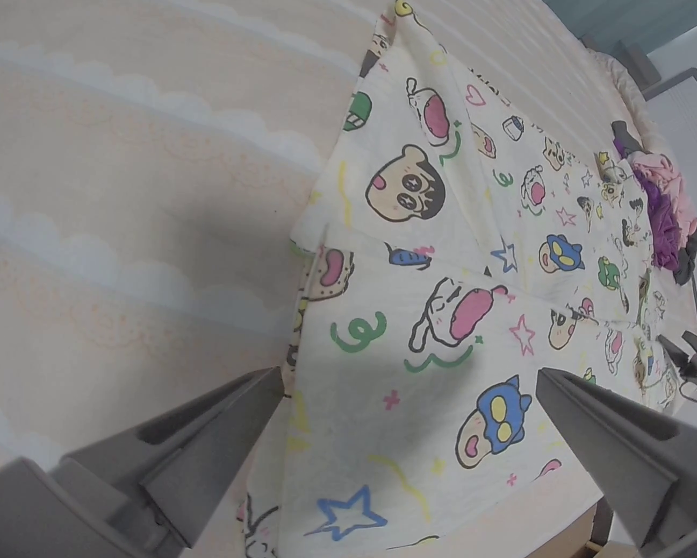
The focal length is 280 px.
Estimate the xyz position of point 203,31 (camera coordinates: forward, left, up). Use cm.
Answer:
(11.6, 9.2, 13.4)

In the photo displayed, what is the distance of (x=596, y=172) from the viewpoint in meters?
0.288

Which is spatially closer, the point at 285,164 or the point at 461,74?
the point at 285,164

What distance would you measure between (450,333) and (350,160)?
9.8 cm

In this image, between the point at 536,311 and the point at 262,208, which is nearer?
the point at 262,208

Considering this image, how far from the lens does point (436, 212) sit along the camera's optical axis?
14.0 cm

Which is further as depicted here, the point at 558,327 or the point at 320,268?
the point at 558,327

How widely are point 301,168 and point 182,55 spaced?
94mm

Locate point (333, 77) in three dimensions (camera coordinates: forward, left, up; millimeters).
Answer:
(142, 13, 118)

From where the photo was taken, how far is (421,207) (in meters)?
0.138

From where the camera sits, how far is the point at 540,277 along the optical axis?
17.9 cm

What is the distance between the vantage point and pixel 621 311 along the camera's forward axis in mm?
227

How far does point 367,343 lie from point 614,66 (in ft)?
5.112

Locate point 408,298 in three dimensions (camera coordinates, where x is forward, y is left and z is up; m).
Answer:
(0.122, -0.026, -0.009)

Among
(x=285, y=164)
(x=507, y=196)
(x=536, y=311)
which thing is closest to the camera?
(x=285, y=164)

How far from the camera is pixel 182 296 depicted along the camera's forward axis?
0.334 ft

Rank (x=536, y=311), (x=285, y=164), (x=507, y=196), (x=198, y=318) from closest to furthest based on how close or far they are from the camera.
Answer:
(x=198, y=318), (x=285, y=164), (x=536, y=311), (x=507, y=196)

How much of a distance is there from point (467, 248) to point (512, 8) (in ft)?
2.021

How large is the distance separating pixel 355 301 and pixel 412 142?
0.098 metres

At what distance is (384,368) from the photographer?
0.370 ft

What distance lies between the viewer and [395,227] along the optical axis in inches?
5.15

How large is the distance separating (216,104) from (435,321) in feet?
0.482

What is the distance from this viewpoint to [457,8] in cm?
23.1
